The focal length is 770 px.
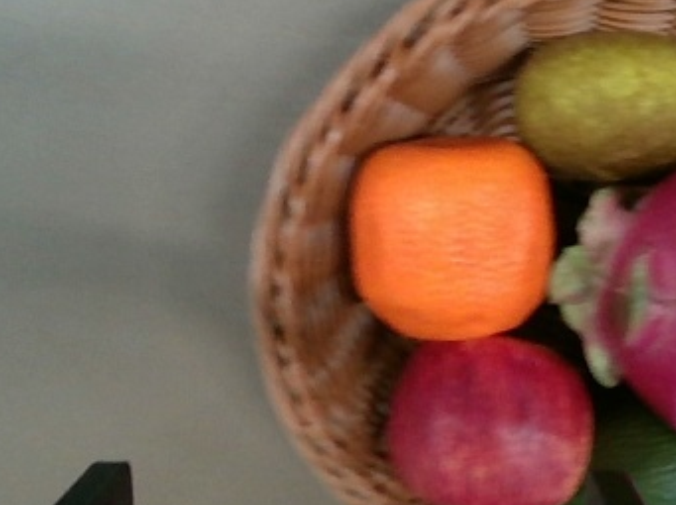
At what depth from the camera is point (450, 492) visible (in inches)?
10.05

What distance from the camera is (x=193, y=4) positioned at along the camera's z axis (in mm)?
309

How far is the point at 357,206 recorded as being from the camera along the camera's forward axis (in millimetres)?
259

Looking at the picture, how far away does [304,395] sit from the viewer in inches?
10.97

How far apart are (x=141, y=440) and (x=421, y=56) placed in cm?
22.9

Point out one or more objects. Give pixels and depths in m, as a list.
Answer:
- apple (490, 424): 0.250 m

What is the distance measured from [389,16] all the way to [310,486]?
215 mm

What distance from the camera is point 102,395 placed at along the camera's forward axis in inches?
14.29

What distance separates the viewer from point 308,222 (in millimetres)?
264

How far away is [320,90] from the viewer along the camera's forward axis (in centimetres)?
31.2

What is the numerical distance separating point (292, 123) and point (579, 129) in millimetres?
123

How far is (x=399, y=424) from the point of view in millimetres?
271

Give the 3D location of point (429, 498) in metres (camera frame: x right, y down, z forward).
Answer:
(0.031, 0.083, 0.262)

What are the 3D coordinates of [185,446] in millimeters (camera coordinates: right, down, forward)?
(-69, 89, 366)

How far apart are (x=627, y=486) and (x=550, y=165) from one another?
0.14 metres

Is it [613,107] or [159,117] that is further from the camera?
[159,117]

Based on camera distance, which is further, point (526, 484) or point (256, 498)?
point (256, 498)

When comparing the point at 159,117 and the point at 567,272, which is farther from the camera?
the point at 159,117
